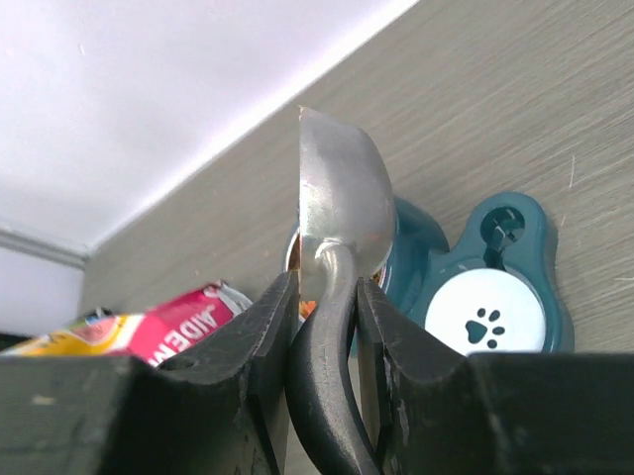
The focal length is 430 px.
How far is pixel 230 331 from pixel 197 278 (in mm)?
553

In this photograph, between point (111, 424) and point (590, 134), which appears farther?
point (590, 134)

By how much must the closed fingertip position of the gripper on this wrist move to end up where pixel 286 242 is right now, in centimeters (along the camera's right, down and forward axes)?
(-3.9, -1.1, 37.6)

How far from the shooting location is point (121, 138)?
0.702m

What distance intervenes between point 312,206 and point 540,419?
0.437 feet

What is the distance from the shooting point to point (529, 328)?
0.295 meters

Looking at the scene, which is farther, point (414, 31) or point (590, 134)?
point (414, 31)

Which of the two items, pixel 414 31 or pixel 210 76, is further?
pixel 210 76

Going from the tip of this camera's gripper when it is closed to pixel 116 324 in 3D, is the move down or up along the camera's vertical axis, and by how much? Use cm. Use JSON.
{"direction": "down", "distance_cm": 6.5}

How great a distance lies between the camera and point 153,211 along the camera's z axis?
798mm

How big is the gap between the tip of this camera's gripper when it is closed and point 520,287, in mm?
215

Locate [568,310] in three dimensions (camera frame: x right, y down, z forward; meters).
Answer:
(0.183, 0.053, 0.303)

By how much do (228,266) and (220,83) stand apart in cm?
26.9

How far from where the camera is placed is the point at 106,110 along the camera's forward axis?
65.5 cm

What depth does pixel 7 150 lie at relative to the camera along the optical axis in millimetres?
705

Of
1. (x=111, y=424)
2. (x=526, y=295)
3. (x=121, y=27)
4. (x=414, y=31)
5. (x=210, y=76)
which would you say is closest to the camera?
(x=111, y=424)

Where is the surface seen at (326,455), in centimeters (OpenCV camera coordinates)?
(0.2, 4.6, 9.0)

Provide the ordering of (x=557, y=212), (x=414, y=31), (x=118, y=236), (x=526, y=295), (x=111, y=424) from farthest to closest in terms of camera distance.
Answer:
(x=118, y=236)
(x=414, y=31)
(x=557, y=212)
(x=526, y=295)
(x=111, y=424)

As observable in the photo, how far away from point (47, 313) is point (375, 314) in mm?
972

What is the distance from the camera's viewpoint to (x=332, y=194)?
163 mm

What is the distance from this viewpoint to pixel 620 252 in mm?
293

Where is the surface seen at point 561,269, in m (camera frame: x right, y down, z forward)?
(0.185, 0.024, 0.315)

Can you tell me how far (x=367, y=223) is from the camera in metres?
0.166

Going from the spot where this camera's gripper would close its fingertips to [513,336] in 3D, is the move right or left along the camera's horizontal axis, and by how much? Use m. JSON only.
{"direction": "right", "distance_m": 0.139}

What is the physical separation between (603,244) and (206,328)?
0.345 m

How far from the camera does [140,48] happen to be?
1.900 feet

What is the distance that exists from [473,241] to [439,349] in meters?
0.267
